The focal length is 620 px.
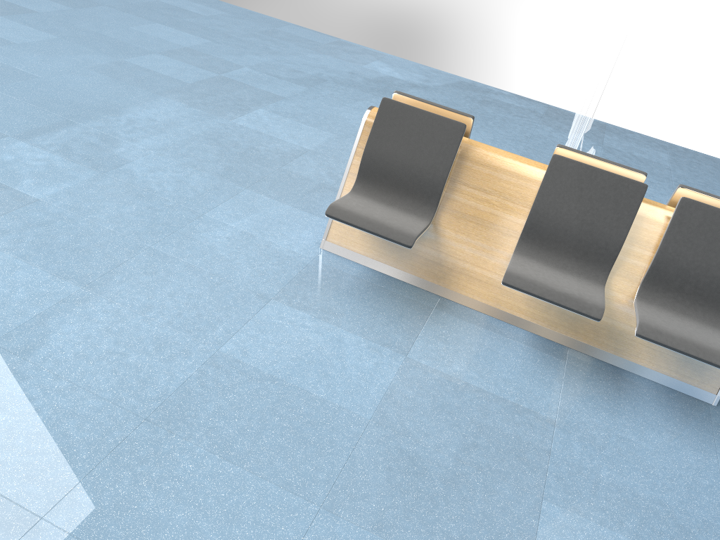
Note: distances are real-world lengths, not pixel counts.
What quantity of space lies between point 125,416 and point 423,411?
1211 millimetres

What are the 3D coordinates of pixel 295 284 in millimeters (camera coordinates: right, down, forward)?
(-342, 77, 3312)

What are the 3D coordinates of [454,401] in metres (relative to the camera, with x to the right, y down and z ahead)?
(0.42, 0.59, 2.80)

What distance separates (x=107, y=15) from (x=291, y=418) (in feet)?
20.5

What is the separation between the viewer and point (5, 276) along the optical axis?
2.86 metres

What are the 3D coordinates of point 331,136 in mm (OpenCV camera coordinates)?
(-243, -1142, 5314)

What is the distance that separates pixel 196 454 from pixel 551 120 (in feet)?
20.6

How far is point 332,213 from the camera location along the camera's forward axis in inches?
127

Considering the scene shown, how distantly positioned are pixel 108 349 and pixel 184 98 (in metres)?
3.30

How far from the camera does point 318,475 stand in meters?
2.29

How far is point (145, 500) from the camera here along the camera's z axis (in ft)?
6.76

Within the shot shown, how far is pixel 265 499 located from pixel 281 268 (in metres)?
1.49

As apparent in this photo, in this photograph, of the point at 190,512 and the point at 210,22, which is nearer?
the point at 190,512

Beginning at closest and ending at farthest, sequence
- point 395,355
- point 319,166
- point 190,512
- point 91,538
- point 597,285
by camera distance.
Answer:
1. point 91,538
2. point 190,512
3. point 395,355
4. point 597,285
5. point 319,166

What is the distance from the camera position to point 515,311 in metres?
3.42

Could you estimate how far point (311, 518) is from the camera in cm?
214

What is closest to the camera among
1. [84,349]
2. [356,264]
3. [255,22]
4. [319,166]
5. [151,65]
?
[84,349]

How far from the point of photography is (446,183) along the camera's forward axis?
3444mm

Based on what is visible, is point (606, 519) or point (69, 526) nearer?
point (69, 526)

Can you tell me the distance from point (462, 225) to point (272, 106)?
9.34 feet

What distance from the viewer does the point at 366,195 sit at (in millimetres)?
3510

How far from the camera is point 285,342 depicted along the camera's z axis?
9.50ft
